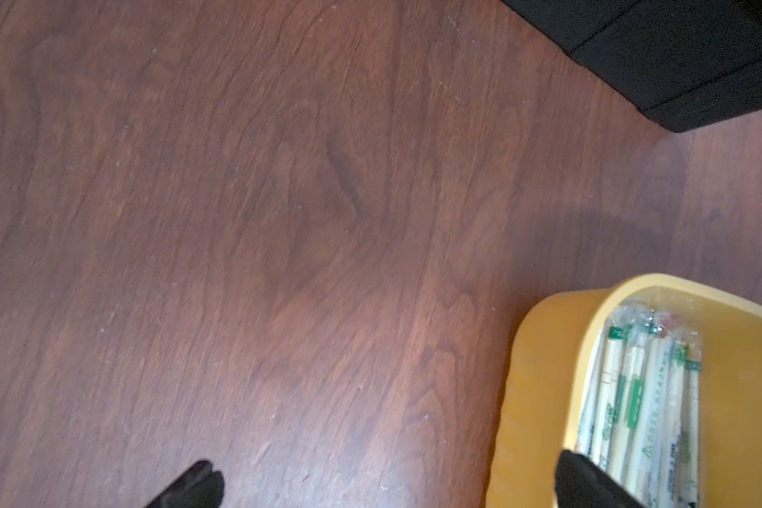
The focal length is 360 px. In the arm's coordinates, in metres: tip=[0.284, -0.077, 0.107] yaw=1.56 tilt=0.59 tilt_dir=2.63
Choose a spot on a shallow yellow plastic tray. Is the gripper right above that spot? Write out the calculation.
Shallow yellow plastic tray: pixel (750, 377)
Spot straight below the gripper: (337, 373)
Gap right in the image ≈ 0.241 m
Gap up in the image ≈ -0.009 m
Image right, in the arm's axes = (cos(yaw), sin(yaw)) = (cos(1.56), sin(1.56)) = (0.011, 1.000)
Image up, in the arm's axes = (-sin(yaw), cos(yaw)) = (-1.000, 0.011)
Move = gap right * image right + gap up * image up = 0.241 * (0.011, 1.000) + (-0.009) * (-1.000, 0.011) = (0.012, 0.241) m
Target = tip + move = (0.284, -0.077) + (0.012, 0.241) = (0.296, 0.164) m
Length of the move = sqrt(0.012^2 + 0.241^2) = 0.241 m
Lined up (within 0.02 m)? 0.241 >= 0.02, so no
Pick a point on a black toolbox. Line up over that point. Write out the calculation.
Black toolbox: pixel (719, 29)
Spot straight below the gripper: (337, 373)
Gap right in the image ≈ 0.177 m
Gap up in the image ≈ 0.162 m
Image right, in the arm's axes = (cos(yaw), sin(yaw)) = (cos(1.56), sin(1.56)) = (0.011, 1.000)
Image up, in the arm's axes = (-sin(yaw), cos(yaw)) = (-1.000, 0.011)
Move = gap right * image right + gap up * image up = 0.177 * (0.011, 1.000) + 0.162 * (-1.000, 0.011) = (-0.160, 0.179) m
Target = tip + move = (0.284, -0.077) + (-0.160, 0.179) = (0.124, 0.102) m
Length of the move = sqrt((-0.160)^2 + 0.179^2) = 0.240 m
Lined up before the move (within 0.02 m)? 0.240 >= 0.02, so no
